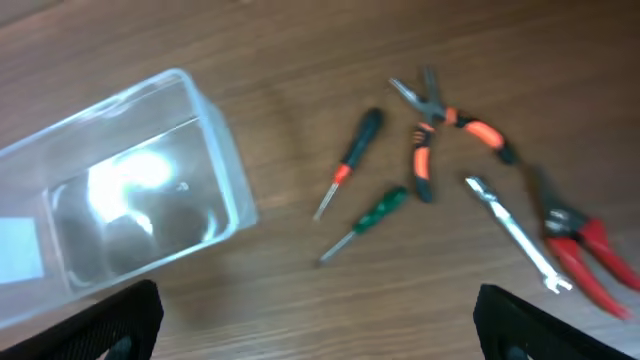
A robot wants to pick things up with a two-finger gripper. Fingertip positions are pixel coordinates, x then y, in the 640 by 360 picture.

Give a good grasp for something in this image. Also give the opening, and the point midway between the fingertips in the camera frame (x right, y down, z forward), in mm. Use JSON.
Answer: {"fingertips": [[368, 197], [389, 224]], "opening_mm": 39, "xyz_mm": [71, 37, 375]}

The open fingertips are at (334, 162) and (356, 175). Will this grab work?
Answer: Yes

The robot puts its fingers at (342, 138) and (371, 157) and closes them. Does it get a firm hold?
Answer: Yes

